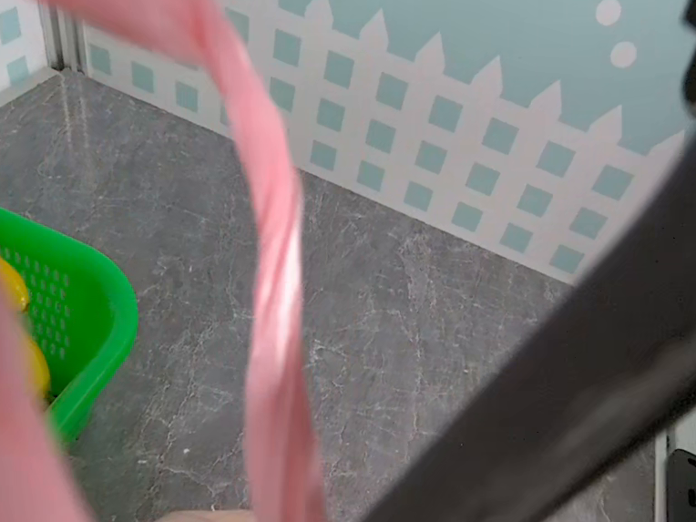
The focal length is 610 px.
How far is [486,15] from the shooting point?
0.59 m

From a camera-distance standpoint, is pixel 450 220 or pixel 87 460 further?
pixel 450 220

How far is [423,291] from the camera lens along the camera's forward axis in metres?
0.59

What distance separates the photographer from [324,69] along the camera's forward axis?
680 mm

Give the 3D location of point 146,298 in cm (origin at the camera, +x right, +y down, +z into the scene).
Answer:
(-16.9, 3.1, 51.0)

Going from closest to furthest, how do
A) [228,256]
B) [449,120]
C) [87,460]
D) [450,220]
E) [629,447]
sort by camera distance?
[629,447] → [87,460] → [228,256] → [449,120] → [450,220]

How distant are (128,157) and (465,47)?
1.153 ft

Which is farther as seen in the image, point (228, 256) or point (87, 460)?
point (228, 256)

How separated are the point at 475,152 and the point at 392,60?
12.3 centimetres

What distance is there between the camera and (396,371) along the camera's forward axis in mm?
507

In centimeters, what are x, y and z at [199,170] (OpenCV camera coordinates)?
(-15.5, -8.4, 65.2)

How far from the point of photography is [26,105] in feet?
2.22

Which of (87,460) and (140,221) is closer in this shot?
(87,460)

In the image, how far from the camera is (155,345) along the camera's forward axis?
1.562 feet

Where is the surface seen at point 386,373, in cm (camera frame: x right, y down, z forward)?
(3.2, 9.0, 50.3)

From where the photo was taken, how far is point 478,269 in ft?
2.06

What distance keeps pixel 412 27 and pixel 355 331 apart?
287 mm

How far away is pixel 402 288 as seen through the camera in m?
0.58

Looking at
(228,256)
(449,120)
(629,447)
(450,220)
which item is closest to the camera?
(629,447)

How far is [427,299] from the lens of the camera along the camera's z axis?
57.9 cm

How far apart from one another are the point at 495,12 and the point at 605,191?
198 millimetres

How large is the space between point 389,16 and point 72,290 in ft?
1.30

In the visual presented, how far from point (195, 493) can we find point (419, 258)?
32.3 centimetres
